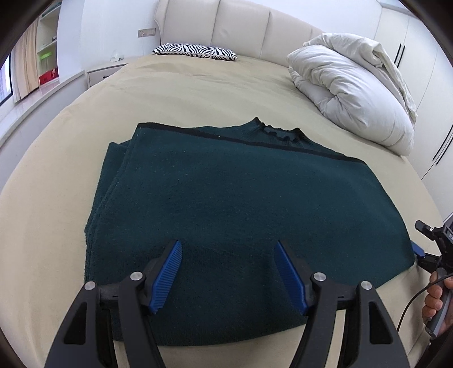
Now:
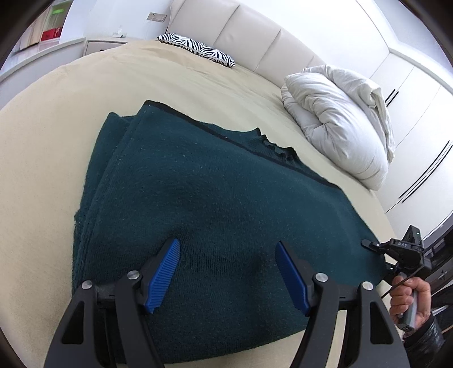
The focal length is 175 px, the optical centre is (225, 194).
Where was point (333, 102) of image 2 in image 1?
[339, 70]
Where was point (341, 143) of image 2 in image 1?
[356, 112]
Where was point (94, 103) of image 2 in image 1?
[96, 136]
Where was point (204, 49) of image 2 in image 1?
[202, 50]
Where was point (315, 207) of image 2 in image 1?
[324, 188]
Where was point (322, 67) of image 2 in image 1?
[319, 37]
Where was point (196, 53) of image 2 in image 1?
[195, 55]
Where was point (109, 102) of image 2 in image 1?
[110, 133]
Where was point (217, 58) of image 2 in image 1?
[217, 55]
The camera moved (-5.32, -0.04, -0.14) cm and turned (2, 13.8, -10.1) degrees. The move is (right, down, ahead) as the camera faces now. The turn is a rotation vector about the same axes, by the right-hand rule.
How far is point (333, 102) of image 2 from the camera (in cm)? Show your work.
In image 1: (339, 70)
Lens distortion: too large to triangulate
Depth by eye ≈ 48.4 cm
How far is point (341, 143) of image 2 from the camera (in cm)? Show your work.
In image 1: (356, 112)
Lens distortion: too large to triangulate
Depth by eye ≈ 48.0 cm
